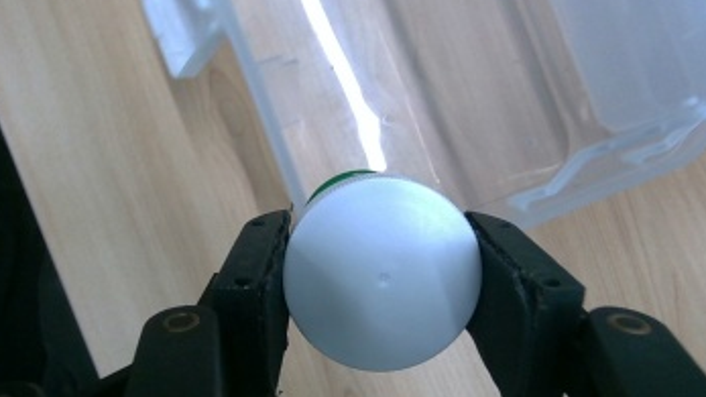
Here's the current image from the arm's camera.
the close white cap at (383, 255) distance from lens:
88 mm
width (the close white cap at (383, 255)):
40 mm
